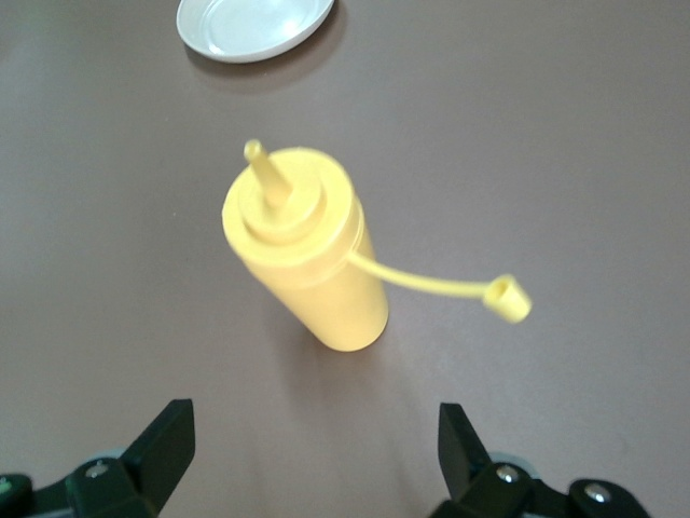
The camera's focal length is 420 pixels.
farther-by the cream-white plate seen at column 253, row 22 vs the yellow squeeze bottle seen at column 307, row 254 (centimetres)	32
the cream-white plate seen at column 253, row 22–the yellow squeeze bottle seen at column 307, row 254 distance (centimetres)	44
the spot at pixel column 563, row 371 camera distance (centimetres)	29
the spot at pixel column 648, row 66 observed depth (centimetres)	37
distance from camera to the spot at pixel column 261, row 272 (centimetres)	19
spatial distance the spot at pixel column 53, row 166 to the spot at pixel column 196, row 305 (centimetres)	27
